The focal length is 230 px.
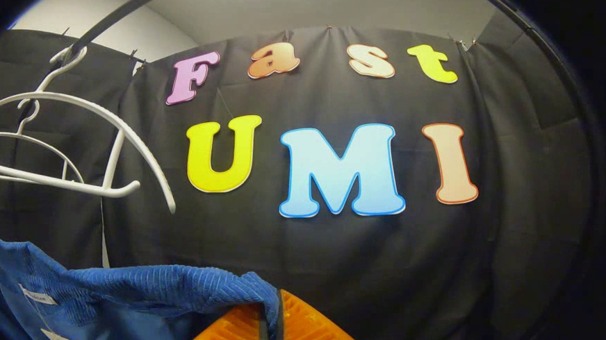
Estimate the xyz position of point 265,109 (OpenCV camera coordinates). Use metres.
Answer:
(-0.133, -0.252, 0.783)

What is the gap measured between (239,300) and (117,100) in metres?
1.481

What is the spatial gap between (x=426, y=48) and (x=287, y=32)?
0.670 meters

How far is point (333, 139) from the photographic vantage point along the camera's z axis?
27.35 inches

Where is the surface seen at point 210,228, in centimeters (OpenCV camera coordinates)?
(-30.2, 21.7, 66.1)

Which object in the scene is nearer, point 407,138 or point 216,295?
point 216,295

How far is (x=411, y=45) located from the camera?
786 millimetres

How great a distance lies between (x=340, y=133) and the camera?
2.290 feet

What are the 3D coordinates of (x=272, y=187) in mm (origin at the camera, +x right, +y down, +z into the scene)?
(-94, 61, 674)

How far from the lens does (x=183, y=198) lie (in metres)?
0.721

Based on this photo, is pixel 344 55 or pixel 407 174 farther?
pixel 344 55

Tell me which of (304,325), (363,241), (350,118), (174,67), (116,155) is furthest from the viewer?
(174,67)

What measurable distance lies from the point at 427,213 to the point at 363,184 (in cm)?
21.7

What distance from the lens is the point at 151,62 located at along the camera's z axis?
1026mm

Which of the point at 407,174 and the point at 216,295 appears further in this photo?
the point at 407,174

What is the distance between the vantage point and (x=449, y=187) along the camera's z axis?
577 millimetres

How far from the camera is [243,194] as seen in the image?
2.240ft

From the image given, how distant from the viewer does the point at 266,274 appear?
0.576 metres

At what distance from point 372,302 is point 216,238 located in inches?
21.19

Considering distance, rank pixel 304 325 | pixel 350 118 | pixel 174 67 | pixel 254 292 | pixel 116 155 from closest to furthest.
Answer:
1. pixel 304 325
2. pixel 254 292
3. pixel 116 155
4. pixel 350 118
5. pixel 174 67

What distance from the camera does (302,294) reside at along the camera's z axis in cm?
54.0

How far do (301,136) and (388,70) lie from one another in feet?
1.585

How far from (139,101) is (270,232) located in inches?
43.12
